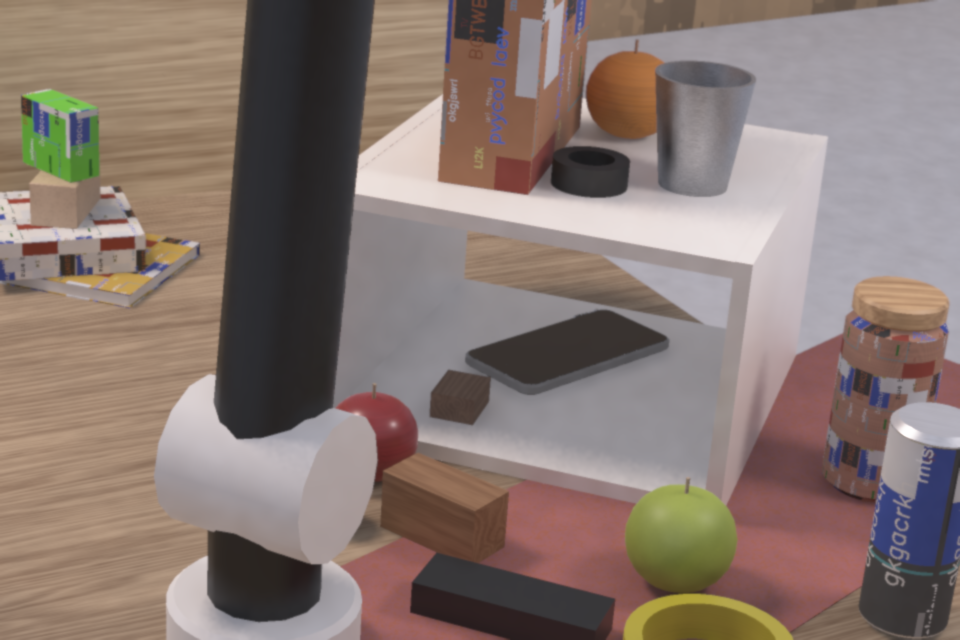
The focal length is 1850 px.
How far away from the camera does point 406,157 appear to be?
1279 millimetres

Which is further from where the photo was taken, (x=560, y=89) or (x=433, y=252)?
(x=433, y=252)

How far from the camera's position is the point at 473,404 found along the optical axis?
1277 millimetres

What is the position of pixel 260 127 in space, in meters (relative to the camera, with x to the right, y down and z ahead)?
(-0.108, -0.095, 0.914)

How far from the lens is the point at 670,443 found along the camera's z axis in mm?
1278

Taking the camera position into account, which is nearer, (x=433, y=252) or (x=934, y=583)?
(x=934, y=583)

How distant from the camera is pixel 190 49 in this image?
1.657m

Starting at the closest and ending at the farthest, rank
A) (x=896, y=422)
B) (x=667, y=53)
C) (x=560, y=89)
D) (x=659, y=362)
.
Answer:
(x=896, y=422) → (x=560, y=89) → (x=659, y=362) → (x=667, y=53)

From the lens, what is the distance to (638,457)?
4.119ft

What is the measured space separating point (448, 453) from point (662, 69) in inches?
11.68

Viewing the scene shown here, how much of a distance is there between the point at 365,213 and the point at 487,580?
0.311 meters

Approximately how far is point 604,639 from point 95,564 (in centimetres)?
30.7

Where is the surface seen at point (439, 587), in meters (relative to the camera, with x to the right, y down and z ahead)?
(-0.023, 0.154, 1.068)

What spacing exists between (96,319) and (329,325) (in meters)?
0.530

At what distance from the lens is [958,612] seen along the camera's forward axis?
44.17 inches

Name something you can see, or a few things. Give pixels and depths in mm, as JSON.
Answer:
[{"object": "box", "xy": [60, 135], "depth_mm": 1471}, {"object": "phone", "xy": [566, 351], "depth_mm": 1389}]

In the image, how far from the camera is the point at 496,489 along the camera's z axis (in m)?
1.141

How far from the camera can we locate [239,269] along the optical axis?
3.083 ft
